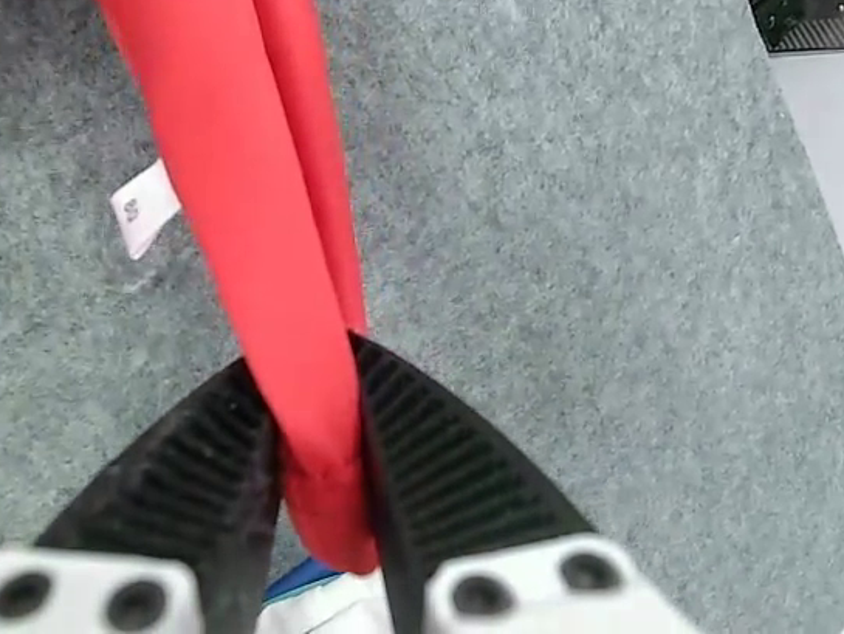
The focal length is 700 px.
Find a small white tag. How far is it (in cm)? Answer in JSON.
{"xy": [143, 208], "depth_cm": 24.9}
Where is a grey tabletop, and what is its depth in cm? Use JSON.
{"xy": [587, 199], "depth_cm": 32.2}
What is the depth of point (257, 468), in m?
0.102
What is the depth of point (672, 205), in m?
0.342
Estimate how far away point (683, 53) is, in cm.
32.5
